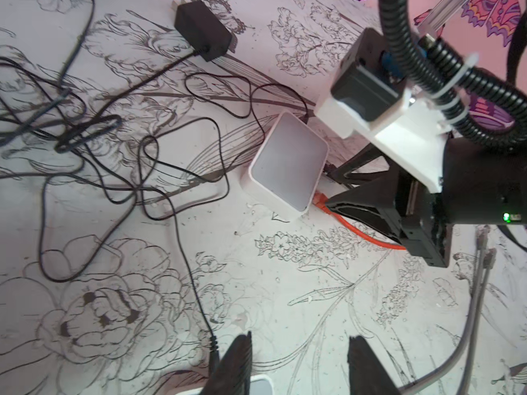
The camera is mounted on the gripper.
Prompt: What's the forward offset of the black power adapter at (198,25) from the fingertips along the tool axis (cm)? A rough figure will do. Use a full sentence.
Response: Looking down the gripper's axis, the fingertips are behind the black power adapter at (198,25) by 26 centimeters.

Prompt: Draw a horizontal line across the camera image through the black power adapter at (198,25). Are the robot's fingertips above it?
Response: No.

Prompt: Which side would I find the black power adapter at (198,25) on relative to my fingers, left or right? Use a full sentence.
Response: Horizontally, the black power adapter at (198,25) is offset from the gripper to the left.

